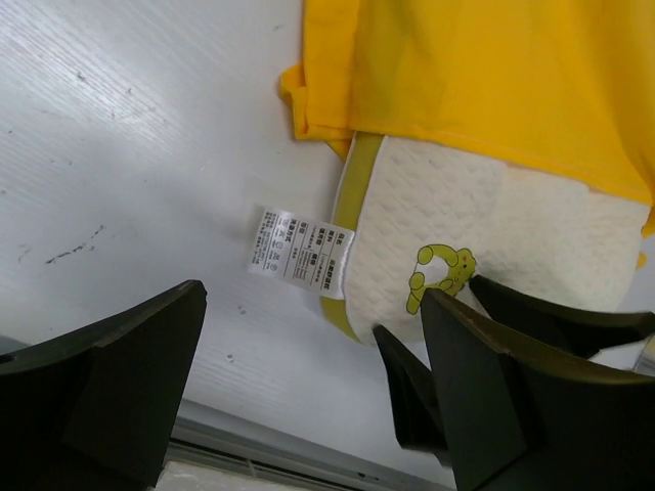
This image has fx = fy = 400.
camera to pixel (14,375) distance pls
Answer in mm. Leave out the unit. 63
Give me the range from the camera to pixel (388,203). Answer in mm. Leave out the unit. 271
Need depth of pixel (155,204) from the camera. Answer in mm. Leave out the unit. 269
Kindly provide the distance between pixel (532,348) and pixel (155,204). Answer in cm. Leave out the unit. 25
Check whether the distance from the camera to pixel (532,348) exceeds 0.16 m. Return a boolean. false
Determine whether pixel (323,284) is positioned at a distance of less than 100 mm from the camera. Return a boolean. false
